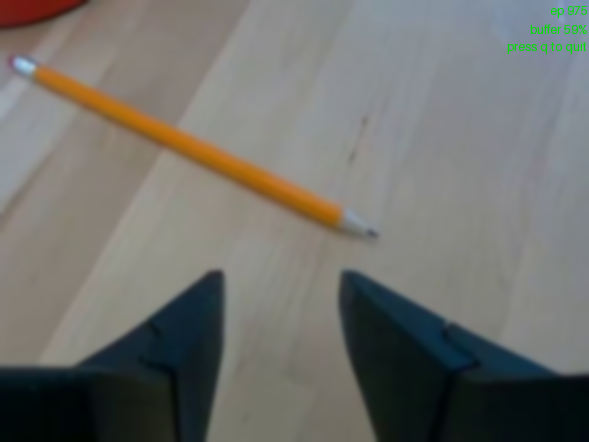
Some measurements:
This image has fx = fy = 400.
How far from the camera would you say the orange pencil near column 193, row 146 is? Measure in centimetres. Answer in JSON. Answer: {"answer_cm": 16.5}
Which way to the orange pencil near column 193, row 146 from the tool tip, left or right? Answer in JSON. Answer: {"answer": "left"}
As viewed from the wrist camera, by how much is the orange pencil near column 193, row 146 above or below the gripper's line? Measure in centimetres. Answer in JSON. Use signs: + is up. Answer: {"up_cm": 2.9}
